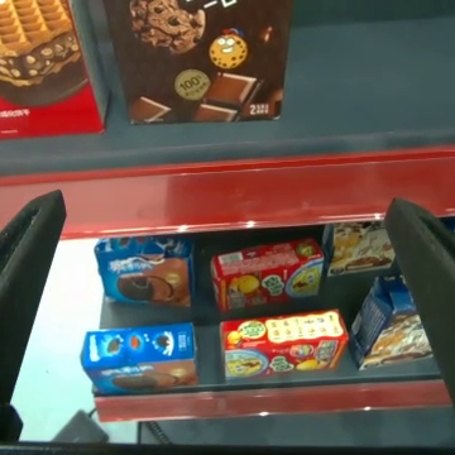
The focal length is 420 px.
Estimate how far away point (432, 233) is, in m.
0.108
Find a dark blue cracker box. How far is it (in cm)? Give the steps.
Pixel: (137, 360)
Opposite edges: (82, 364), (193, 355)
Span in pixels = √((193 - 82)² + (364 - 355)²) = 111 px
True span ≈ 12.7 cm
Depth = focal length × true span / span in pixels = 420 × 12.7 / 111 = 48.1 cm
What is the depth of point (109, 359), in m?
0.465
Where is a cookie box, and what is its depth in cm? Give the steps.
Pixel: (269, 273)
Opposite edges: (214, 283), (323, 266)
Span in pixels = √((323 - 214)² + (283 - 266)²) = 110 px
True span ≈ 14.3 cm
Depth = focal length × true span / span in pixels = 420 × 14.3 / 110 = 54.6 cm
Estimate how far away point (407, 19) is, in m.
0.300
